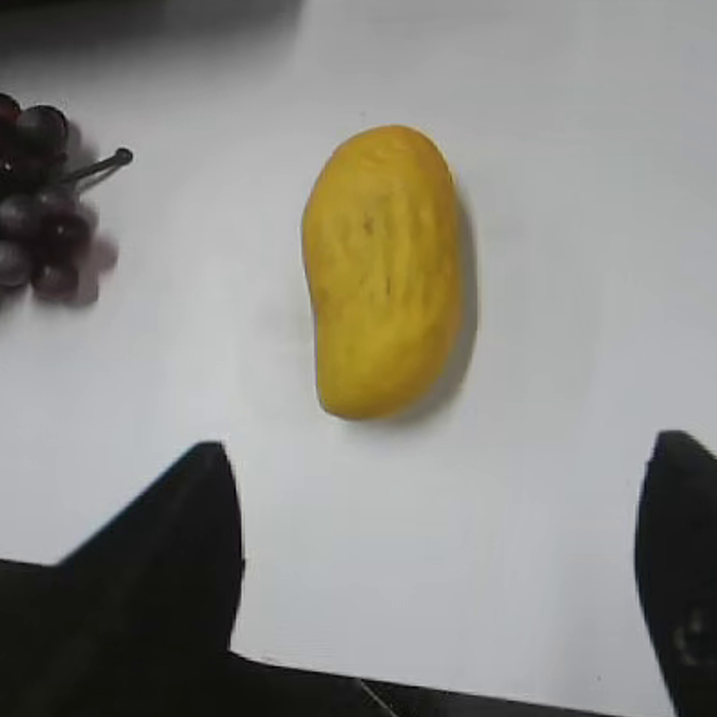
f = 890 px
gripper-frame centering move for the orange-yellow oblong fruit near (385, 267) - Left: 0.7 inches, then down: 1.6 inches
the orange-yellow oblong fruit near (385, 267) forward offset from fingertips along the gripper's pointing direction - 8.0 inches
